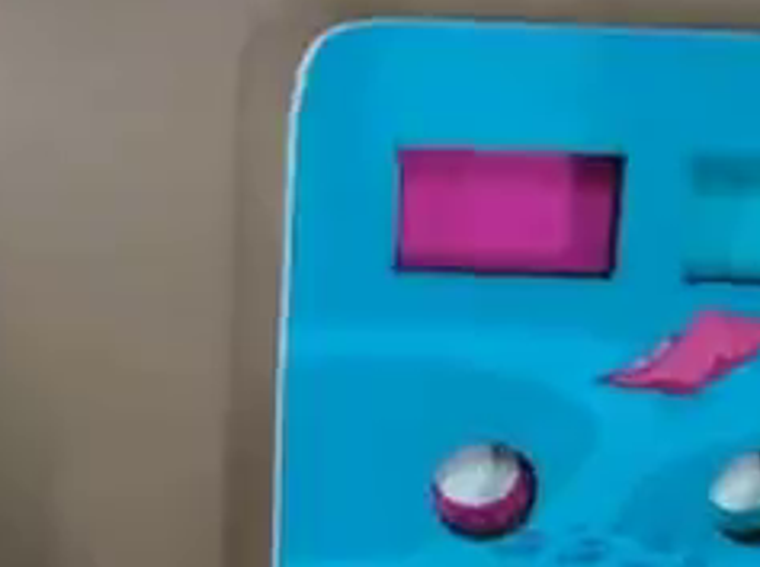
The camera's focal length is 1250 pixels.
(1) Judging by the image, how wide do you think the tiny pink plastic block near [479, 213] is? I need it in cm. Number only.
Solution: 1.3
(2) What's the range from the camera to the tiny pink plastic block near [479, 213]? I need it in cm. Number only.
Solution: 13.5
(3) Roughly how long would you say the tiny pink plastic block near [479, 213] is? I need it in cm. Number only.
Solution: 2.3
